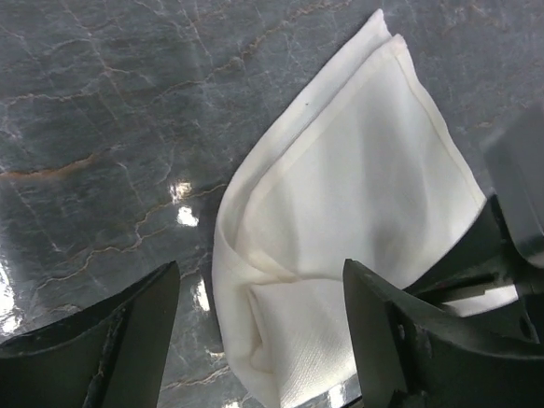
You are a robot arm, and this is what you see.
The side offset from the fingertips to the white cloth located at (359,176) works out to 2.4in right.
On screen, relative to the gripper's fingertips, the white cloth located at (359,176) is higher.
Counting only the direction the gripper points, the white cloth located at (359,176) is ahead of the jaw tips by 3.5in.
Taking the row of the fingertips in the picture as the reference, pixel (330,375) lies below it.
